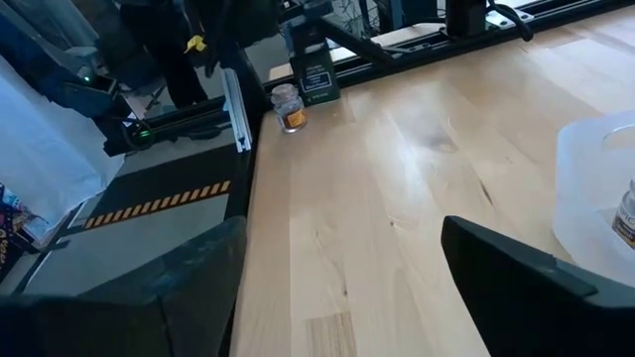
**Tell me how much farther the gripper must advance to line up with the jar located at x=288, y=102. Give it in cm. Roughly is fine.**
35cm

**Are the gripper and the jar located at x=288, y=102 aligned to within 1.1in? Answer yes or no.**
No

